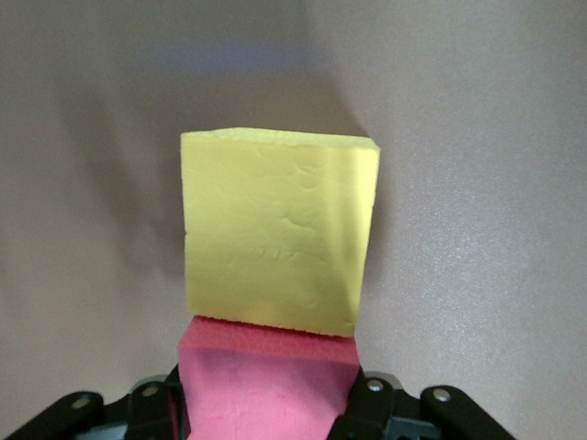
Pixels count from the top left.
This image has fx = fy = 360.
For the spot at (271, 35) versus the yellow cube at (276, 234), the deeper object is the spot at (271, 35).
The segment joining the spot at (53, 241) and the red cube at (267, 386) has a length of 15.2 centimeters.
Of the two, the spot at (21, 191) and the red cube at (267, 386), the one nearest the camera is the red cube at (267, 386).
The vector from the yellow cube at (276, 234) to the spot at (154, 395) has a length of 6.3 centimeters.
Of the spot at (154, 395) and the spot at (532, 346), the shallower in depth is the spot at (154, 395).
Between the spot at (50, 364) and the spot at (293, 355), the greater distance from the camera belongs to the spot at (50, 364).
